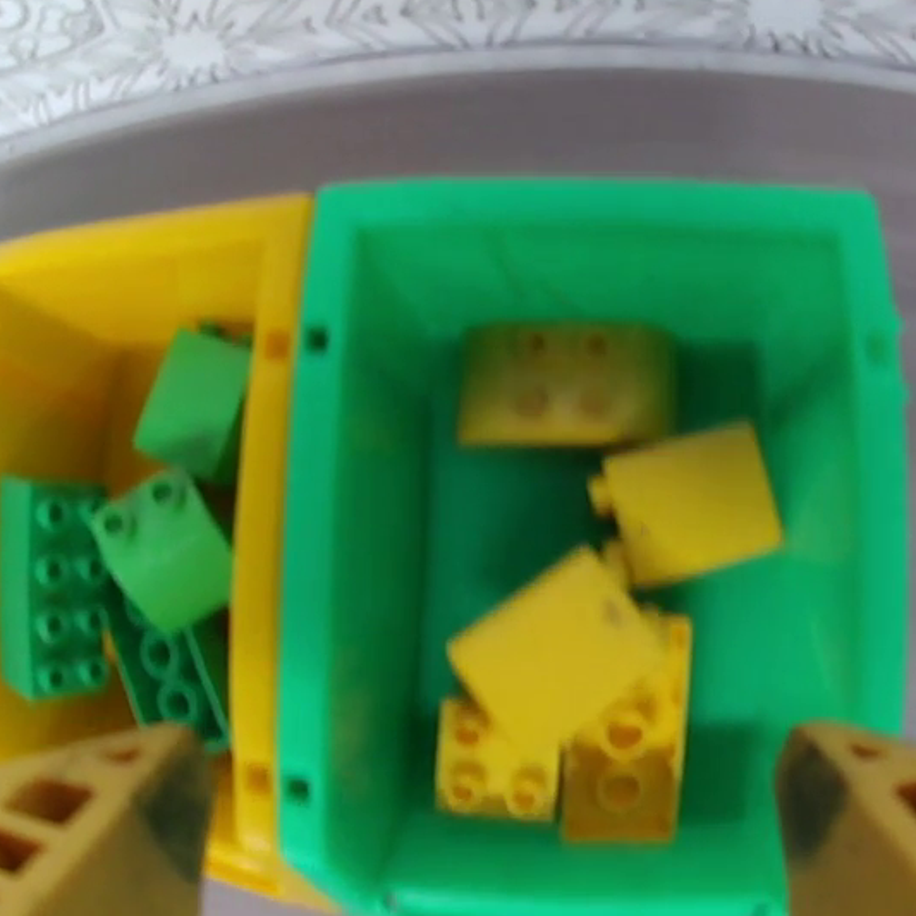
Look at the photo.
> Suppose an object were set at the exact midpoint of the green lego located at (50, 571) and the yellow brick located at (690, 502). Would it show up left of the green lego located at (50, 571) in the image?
no
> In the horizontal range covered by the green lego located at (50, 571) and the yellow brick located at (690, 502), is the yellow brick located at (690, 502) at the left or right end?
right
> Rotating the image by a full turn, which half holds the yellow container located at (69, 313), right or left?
left
